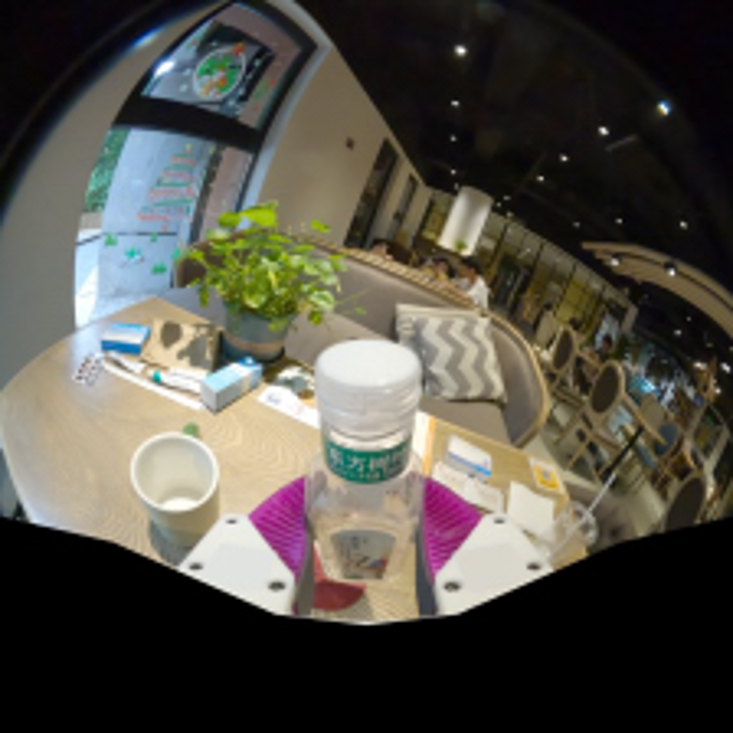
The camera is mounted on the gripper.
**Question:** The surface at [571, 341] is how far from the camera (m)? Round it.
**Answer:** 2.26

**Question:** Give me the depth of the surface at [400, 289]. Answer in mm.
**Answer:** 1399

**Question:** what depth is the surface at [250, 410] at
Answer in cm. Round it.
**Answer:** 42

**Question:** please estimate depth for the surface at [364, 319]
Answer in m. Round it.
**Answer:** 1.45

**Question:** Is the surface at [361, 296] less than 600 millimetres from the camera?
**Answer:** No.

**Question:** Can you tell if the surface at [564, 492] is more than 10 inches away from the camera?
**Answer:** Yes.

